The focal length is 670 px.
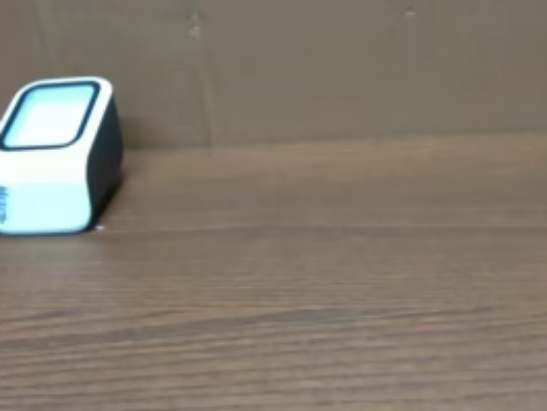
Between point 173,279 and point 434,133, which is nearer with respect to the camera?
point 173,279

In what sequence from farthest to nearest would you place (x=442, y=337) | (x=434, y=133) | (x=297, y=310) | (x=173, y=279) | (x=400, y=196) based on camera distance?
(x=434, y=133) > (x=400, y=196) > (x=173, y=279) > (x=297, y=310) > (x=442, y=337)

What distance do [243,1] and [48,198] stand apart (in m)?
0.23

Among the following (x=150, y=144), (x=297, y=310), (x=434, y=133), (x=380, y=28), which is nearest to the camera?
(x=297, y=310)

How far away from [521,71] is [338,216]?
0.22 meters

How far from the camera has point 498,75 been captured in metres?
0.58

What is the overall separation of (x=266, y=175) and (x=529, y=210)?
0.22 m

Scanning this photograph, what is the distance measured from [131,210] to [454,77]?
30.0cm

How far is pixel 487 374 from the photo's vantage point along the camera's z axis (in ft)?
1.13

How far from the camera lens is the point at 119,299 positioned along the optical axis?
0.44 metres

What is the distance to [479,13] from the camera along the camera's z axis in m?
0.55

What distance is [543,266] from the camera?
418 mm

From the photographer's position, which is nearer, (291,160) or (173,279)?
(173,279)

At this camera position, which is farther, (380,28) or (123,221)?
(380,28)

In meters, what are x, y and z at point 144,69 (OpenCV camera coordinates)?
(-0.120, -0.127, 0.625)

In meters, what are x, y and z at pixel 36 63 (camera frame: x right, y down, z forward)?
(-0.225, -0.136, 0.639)

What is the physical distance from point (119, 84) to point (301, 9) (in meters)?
0.19

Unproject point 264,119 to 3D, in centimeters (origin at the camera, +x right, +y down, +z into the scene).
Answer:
(-0.8, -8.1, 63.0)

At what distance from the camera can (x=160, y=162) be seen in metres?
0.63

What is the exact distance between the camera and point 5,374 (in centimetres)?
39.2

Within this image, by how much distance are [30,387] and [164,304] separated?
0.301 feet

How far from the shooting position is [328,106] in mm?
614

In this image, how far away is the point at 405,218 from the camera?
1.604 feet
